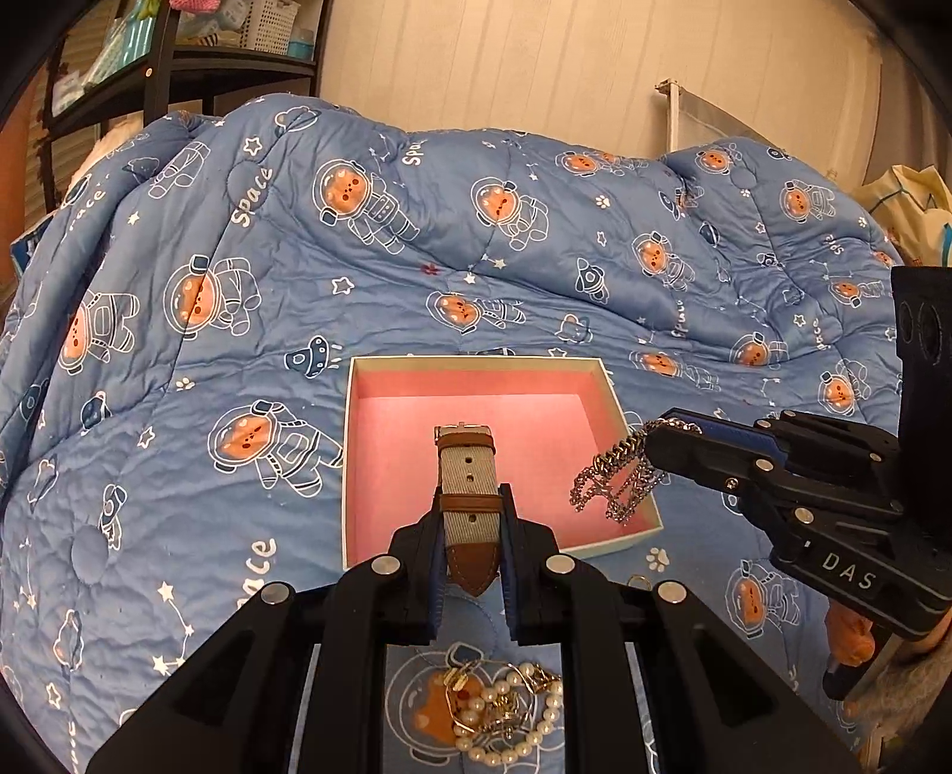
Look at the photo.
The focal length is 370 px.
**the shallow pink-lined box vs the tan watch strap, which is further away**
The shallow pink-lined box.

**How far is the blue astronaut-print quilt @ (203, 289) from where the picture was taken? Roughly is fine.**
Approximately 27 cm.

